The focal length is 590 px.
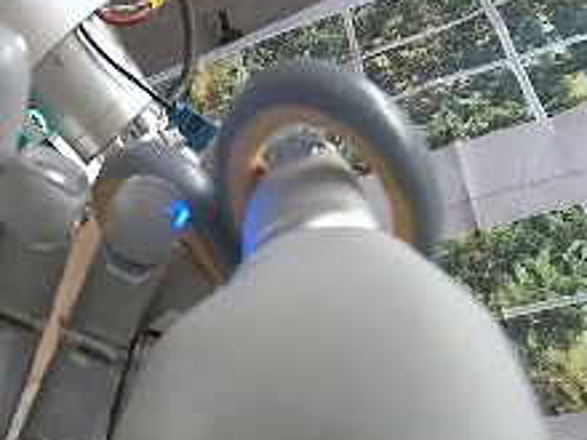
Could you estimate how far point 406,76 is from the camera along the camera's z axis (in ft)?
3.402

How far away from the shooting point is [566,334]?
2.303 feet

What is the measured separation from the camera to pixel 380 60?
107.9 cm

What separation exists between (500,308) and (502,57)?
15.92 inches

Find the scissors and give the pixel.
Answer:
(332, 153)

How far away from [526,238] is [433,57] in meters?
0.363

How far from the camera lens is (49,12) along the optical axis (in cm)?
25.6

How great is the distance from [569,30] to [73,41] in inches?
34.54

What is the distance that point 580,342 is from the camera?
695 millimetres

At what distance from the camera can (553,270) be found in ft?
2.477

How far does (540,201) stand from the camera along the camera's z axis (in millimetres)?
818

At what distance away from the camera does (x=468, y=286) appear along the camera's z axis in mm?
768

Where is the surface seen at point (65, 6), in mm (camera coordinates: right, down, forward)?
(-101, -87, 260)

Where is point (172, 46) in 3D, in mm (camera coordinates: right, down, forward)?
(-447, -569, 2184)
